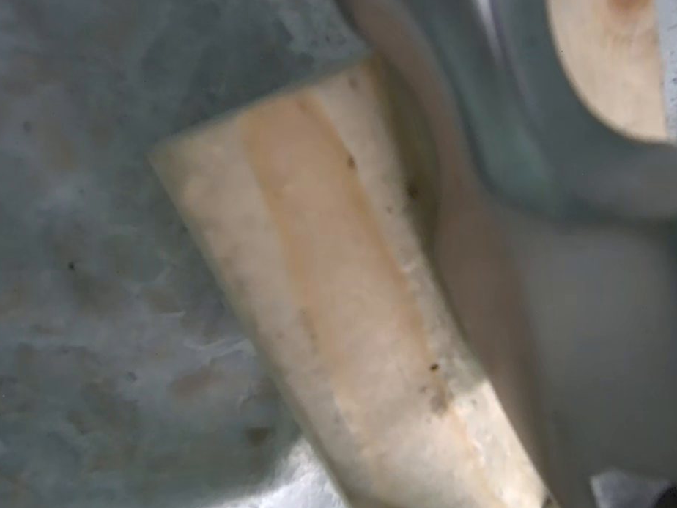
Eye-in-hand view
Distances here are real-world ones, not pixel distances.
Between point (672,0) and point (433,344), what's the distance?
About 4.2 inches.
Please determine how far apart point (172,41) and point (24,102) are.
About 0.8 inches.
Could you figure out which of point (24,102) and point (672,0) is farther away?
Point (672,0).
